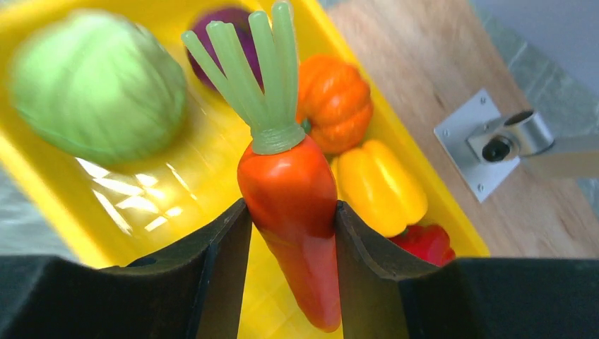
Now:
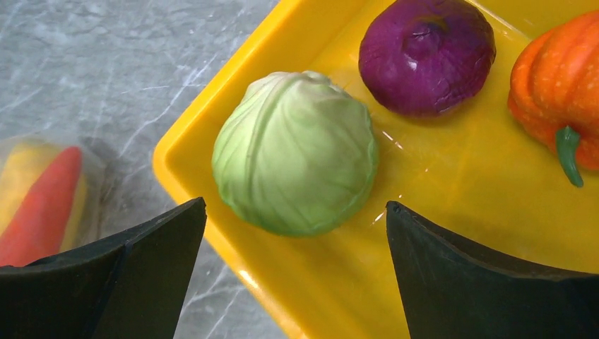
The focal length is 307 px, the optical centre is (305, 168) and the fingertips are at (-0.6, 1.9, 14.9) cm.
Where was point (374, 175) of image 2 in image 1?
[178, 121]
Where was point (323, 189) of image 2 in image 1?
[132, 113]
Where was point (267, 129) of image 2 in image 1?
[90, 52]
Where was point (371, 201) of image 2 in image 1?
[174, 144]
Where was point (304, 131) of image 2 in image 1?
[124, 63]
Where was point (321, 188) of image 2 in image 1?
[129, 113]
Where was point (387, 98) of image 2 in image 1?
[202, 72]
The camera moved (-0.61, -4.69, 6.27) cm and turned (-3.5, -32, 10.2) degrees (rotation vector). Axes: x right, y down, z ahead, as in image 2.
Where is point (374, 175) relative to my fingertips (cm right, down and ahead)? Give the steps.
Match in image 1: (178, 121)
Lens distortion: small
With the camera's turn undone = (178, 121) rotated by (3.5, 32, -10.2) degrees = (348, 112)
Disparity in y = 112 - 175 = -63 px
Pixels from centre = 112 - 168 = -56 px
Depth = (focal length · move down - pixels from centre · move ahead) / disparity = (307 · (-4.69) - (-56) · 6.27) / (-63) = (-1439.83 - (-351.12)) / (-63) = -1088.71 / (-63) = 17.3 cm
Right of the camera = (x - centre x) · depth / focal length = (374 - 305) · 17.3 / 307 = 3.9 cm
Down from the camera = (y - centre y) · depth / focal length = (175 - 168) · 17.3 / 307 = 0.4 cm
Offset = (right, down, depth) - fingertips = (3.9, 0.4, 17.3) - (-0.6, 1.9, 14.9) = (4.5, -1.5, 2.4) cm
Between the fingers? no
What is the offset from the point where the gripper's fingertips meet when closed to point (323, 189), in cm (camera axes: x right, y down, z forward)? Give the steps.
Match in image 1: (132, 113)
Lens distortion: small
With the camera's turn undone = (132, 113) rotated by (3.5, 32, -10.2) degrees = (310, 115)
Disparity in y = 115 - 189 = -74 px
Pixels from centre = 115 - 168 = -53 px
Depth = (focal length · move down - pixels from centre · move ahead) / disparity = (307 · (-4.69) - (-53) · 6.27) / (-74) = (-1439.83 - (-332.31)) / (-74) = -1107.52 / (-74) = 15.0 cm
Right of the camera = (x - centre x) · depth / focal length = (323 - 305) · 15.0 / 307 = 0.9 cm
Down from the camera = (y - centre y) · depth / focal length = (189 - 168) · 15.0 / 307 = 1.0 cm
Offset = (right, down, depth) - fingertips = (0.9, 1.0, 15.0) - (-0.6, 1.9, 14.9) = (1.5, -0.9, 0.1) cm
Between the fingers? maybe
